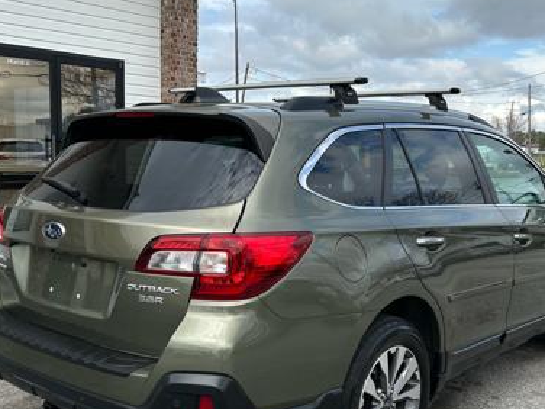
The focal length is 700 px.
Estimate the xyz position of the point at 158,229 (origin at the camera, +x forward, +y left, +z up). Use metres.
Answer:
(2.61, 0.42, -0.10)

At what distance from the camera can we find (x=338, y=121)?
10.4 ft

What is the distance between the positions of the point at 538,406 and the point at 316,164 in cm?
232

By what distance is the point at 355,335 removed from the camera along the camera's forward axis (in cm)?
285

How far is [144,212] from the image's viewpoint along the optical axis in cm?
272

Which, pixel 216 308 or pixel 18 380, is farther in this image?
pixel 18 380

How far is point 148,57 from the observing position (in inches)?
396

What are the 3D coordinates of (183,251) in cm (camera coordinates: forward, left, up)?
(256, 33, -17)

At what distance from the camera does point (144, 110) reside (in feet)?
10.2

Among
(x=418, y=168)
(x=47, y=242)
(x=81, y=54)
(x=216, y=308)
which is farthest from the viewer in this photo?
(x=81, y=54)

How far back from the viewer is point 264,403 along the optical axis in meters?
2.55

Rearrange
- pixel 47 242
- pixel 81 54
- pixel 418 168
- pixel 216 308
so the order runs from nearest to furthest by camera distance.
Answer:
pixel 216 308 < pixel 47 242 < pixel 418 168 < pixel 81 54

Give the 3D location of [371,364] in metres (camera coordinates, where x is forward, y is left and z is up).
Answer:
(2.95, -0.42, -0.68)

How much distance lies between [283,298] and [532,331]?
2.49 m

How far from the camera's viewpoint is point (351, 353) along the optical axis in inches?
112

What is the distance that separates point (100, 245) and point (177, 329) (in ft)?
1.63

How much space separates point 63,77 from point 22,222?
21.1 feet

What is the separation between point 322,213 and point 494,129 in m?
2.03

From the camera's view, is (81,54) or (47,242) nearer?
(47,242)

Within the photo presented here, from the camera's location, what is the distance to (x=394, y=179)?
10.9 feet

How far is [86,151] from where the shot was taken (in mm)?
3280

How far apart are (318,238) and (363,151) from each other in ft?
2.17

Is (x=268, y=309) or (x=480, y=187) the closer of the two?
(x=268, y=309)
